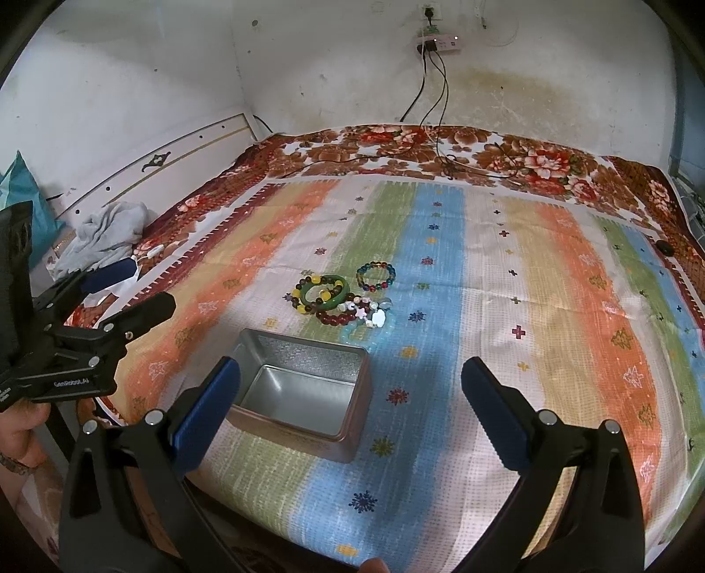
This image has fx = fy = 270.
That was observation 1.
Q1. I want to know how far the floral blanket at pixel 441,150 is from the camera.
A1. 0.839 meters

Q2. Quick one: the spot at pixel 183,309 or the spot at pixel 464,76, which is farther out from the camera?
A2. The spot at pixel 464,76

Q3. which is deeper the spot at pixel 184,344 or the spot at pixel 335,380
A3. The spot at pixel 184,344

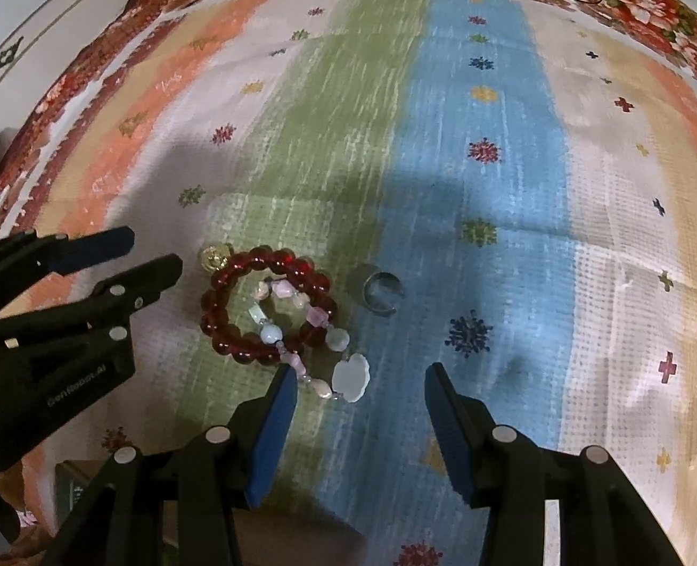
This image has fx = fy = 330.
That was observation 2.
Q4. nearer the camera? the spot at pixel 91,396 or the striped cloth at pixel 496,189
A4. The spot at pixel 91,396

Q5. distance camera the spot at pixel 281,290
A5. 0.169 meters

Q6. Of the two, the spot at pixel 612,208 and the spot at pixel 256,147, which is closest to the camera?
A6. The spot at pixel 612,208

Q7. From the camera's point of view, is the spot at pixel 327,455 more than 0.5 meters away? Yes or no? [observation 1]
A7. No

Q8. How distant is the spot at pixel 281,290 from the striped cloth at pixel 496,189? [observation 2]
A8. 0.136 meters

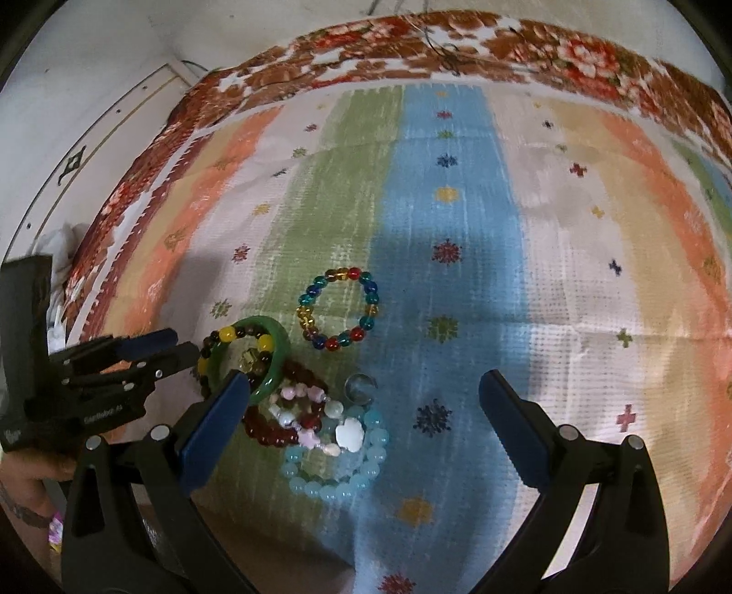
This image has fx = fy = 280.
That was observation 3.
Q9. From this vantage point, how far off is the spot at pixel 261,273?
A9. 0.236 meters

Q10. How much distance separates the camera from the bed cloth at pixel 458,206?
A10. 0.218 meters

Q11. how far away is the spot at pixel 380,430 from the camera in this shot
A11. 0.155 meters

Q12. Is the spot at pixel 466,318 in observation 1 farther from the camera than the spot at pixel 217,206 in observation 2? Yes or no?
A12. Yes

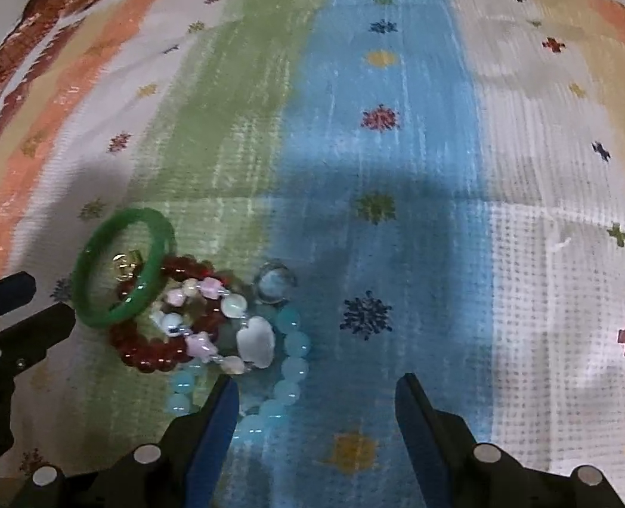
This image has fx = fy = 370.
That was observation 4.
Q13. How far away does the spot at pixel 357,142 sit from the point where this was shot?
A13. 0.200 meters

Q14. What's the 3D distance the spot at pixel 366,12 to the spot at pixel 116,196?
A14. 0.249 meters

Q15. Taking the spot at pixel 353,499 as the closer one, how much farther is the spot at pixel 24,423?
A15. 0.036 meters

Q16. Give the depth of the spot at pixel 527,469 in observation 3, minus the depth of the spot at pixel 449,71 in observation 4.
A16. -0.151 meters

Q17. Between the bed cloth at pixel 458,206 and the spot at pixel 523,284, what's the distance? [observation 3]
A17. 0.086 meters

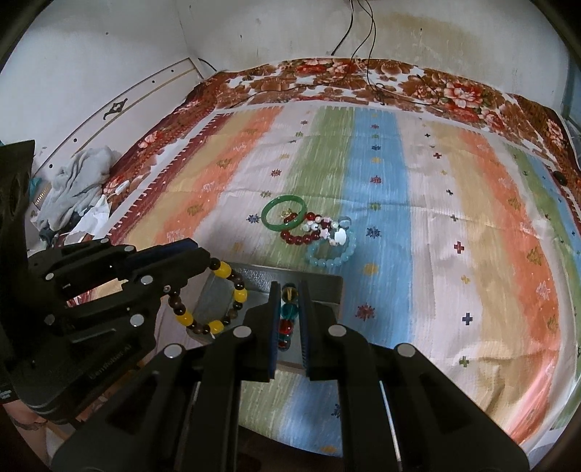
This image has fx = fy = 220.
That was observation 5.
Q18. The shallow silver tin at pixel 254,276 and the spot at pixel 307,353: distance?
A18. 0.178 meters

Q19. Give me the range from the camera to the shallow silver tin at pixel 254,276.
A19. 0.243 meters

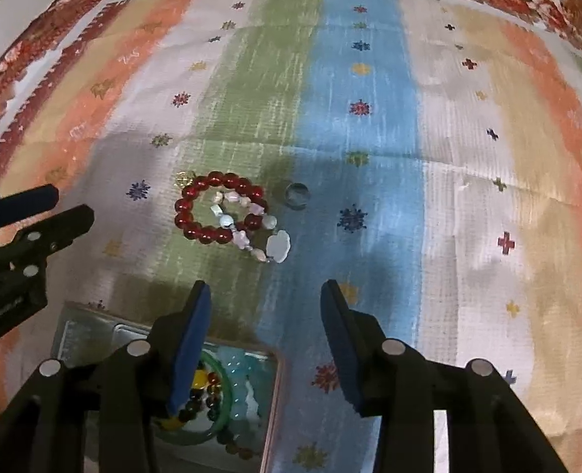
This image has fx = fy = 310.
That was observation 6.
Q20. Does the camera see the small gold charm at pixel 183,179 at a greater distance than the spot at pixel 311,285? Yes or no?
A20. Yes

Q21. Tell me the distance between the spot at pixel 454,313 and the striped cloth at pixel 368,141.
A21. 0.162 meters

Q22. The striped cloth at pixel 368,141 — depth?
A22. 0.261 meters

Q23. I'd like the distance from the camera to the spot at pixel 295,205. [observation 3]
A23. 0.267 meters

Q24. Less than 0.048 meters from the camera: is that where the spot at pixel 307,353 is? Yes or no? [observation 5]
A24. No

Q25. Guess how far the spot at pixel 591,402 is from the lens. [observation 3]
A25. 0.127 meters

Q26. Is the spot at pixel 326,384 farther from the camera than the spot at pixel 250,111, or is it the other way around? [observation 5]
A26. The spot at pixel 250,111

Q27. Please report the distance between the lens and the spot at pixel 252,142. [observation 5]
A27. 0.511 meters

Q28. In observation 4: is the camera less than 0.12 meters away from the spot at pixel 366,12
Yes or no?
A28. No

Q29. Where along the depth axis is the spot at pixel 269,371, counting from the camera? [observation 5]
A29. 0.066 meters

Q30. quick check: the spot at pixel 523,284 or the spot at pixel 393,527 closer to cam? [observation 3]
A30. The spot at pixel 393,527

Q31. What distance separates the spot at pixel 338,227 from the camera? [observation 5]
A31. 0.316 meters

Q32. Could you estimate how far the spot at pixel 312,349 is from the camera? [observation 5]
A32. 0.072 meters

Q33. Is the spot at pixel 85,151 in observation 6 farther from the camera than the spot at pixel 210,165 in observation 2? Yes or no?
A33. Yes

